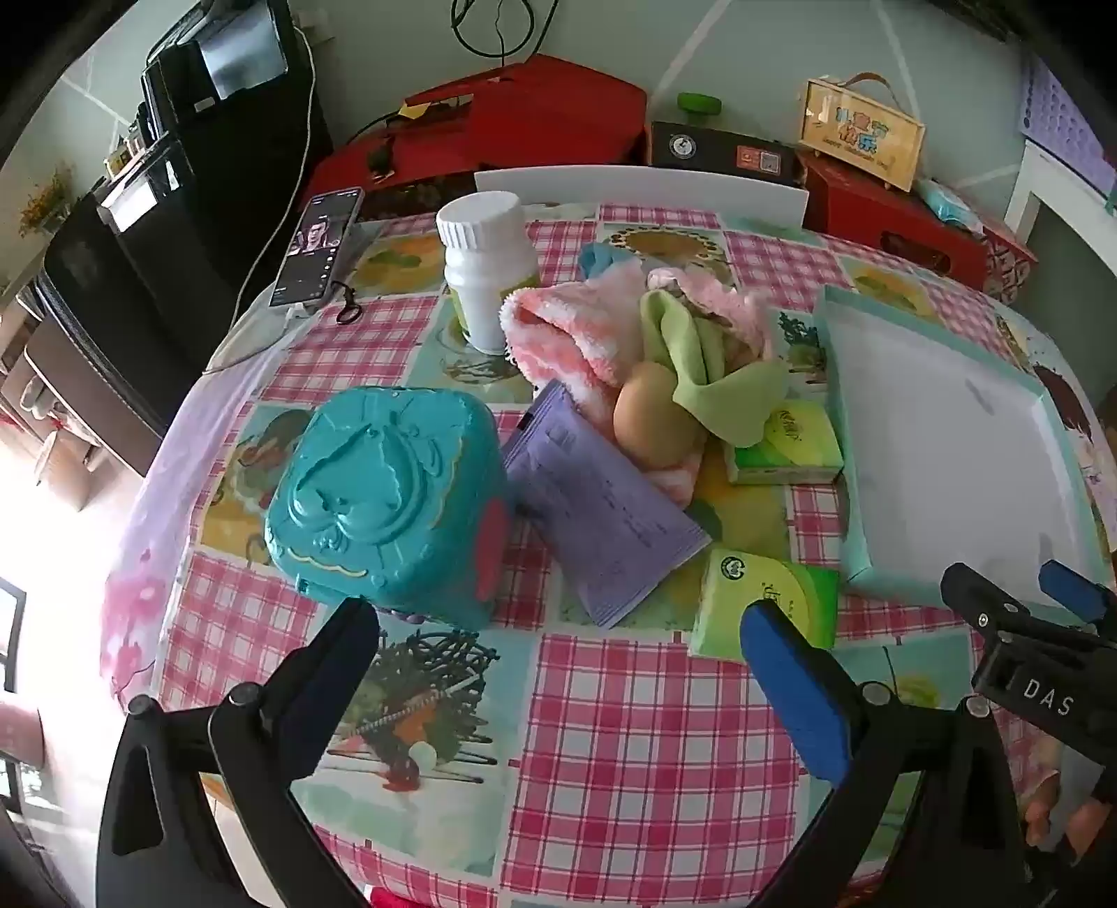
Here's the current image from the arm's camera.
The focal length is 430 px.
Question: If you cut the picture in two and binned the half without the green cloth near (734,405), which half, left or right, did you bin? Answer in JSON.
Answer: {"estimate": "left"}

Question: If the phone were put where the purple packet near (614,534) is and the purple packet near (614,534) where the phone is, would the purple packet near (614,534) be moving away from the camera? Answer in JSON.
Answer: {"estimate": "yes"}

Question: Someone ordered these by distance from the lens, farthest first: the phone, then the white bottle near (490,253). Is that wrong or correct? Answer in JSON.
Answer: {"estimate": "correct"}

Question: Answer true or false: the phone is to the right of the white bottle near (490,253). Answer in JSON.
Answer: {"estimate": "false"}

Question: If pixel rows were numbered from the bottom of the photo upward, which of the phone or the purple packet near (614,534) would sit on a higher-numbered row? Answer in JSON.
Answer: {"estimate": "the phone"}

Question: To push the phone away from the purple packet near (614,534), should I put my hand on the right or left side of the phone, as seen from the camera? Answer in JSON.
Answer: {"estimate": "right"}

